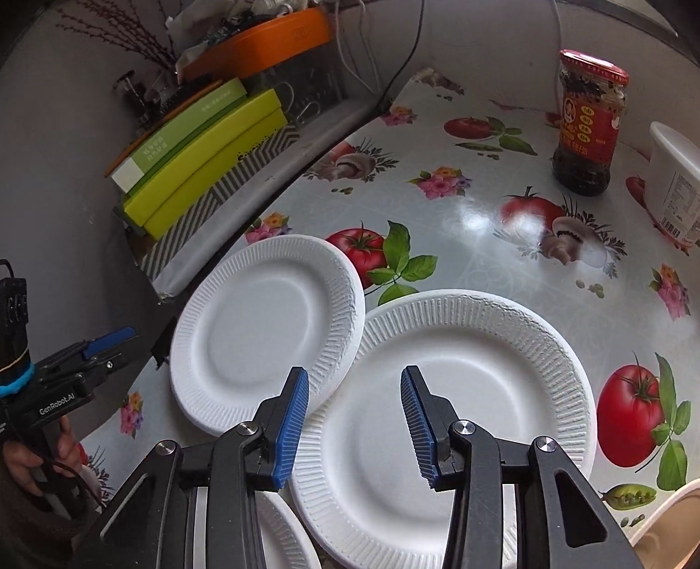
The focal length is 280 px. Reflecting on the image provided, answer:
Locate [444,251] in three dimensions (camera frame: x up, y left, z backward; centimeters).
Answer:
(2.6, -7.2, -20.5)

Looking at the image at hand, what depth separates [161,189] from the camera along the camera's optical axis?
0.29m

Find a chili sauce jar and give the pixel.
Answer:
(588,124)

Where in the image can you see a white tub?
(681, 183)

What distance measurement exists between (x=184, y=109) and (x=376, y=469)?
19.27 inches

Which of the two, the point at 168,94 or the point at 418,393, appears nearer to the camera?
the point at 418,393

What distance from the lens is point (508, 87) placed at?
0.30 metres

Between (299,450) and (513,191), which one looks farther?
(513,191)

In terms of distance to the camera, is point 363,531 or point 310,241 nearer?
point 363,531

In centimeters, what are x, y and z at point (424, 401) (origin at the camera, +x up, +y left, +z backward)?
(-4.1, -2.7, -9.2)

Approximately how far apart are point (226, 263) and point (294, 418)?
0.21 metres

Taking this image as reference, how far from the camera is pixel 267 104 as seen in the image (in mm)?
355

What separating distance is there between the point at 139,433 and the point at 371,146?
425 mm

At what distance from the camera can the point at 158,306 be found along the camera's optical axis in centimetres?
30.8

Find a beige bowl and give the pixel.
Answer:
[672,522]

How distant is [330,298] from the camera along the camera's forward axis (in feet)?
0.67

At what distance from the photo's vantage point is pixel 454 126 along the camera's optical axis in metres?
0.31

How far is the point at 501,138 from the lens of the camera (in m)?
0.27

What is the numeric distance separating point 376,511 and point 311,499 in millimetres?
38

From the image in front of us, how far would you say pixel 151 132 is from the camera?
0.31 meters
